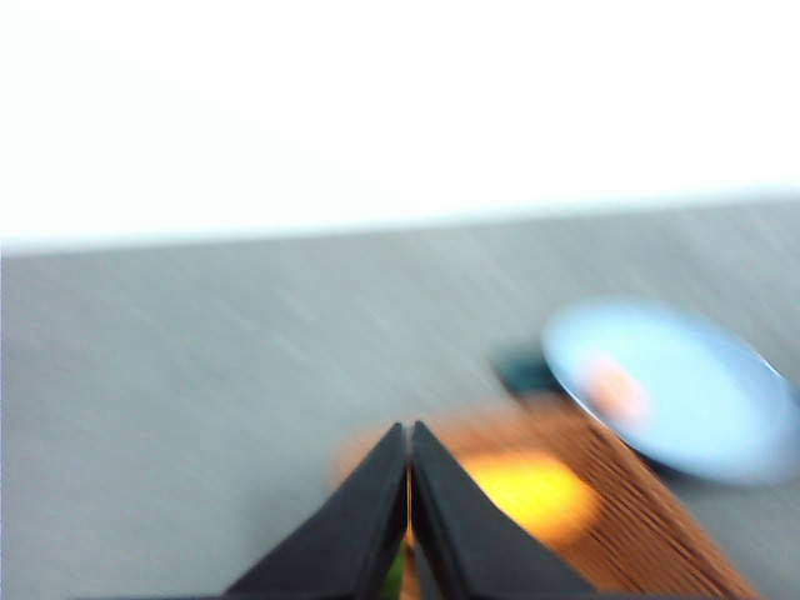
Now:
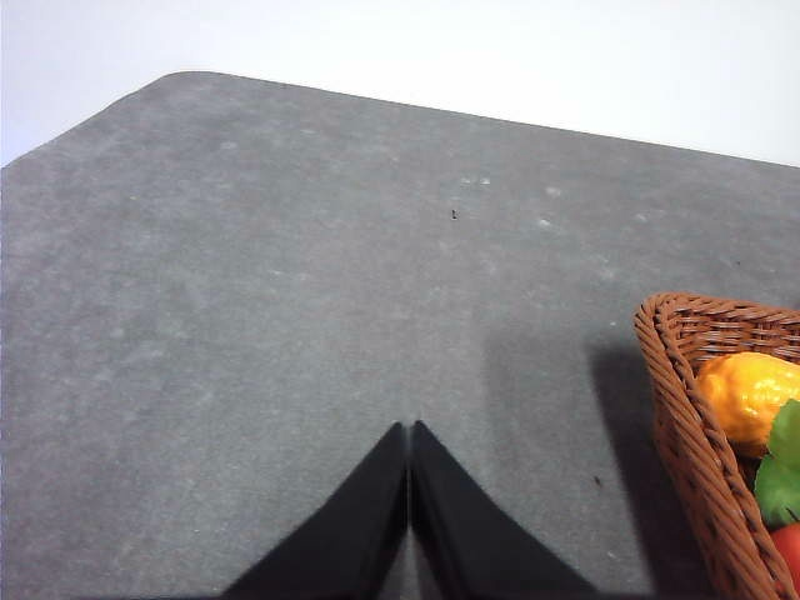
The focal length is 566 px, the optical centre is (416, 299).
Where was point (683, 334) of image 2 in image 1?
hidden
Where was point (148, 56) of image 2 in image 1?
out of view
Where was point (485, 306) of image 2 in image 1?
[243, 467]
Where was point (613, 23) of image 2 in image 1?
[320, 135]
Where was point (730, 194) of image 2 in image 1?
[449, 261]
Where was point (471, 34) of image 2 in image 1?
[195, 166]
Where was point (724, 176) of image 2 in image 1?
[445, 241]
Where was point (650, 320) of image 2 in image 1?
hidden
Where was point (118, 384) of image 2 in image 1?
out of view
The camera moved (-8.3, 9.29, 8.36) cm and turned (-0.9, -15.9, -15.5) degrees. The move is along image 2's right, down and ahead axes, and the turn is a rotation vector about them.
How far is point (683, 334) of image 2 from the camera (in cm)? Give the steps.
Same point in image 1: hidden, so can't triangulate
Estimated depth ≈ 29.2 cm
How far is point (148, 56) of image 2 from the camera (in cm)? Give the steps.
Same point in image 1: out of view, so can't triangulate
Estimated depth ≈ 69.9 cm
